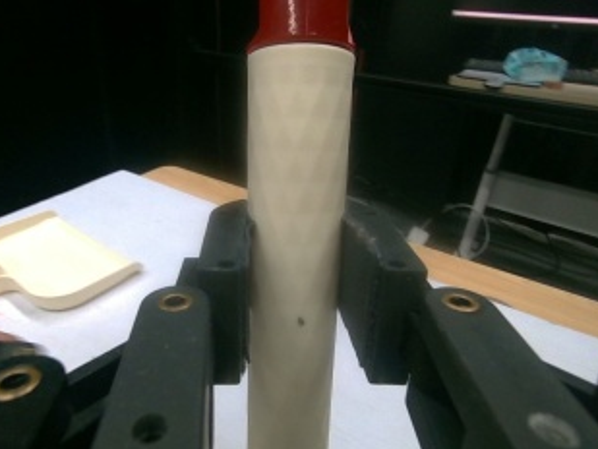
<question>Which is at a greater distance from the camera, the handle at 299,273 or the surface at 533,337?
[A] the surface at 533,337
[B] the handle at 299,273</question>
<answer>A</answer>
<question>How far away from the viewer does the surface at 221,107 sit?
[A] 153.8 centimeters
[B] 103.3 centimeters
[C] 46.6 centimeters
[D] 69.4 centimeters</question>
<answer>A</answer>
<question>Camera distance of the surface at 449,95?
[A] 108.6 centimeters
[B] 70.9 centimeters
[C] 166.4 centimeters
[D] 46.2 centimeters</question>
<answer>A</answer>
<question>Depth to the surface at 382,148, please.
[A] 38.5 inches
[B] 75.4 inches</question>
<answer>B</answer>
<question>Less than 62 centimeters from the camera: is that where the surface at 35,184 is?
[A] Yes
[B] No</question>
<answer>B</answer>
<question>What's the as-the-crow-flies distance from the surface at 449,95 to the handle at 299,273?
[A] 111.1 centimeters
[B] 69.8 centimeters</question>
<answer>A</answer>
